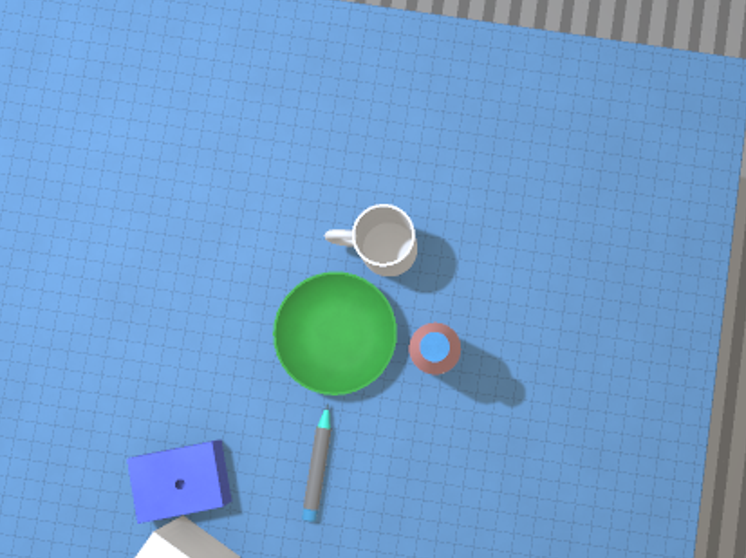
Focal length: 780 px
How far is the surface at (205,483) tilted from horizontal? 0 deg
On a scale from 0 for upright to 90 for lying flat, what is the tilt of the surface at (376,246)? 90 deg
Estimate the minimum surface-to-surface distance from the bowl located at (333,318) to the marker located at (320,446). 2 cm
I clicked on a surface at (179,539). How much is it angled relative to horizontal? 89 deg
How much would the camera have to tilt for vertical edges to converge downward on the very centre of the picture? 9 deg
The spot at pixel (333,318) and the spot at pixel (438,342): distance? 21 cm
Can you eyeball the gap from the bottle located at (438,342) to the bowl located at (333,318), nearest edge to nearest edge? 2 cm
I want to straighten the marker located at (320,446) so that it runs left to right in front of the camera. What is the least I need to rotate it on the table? 81 deg
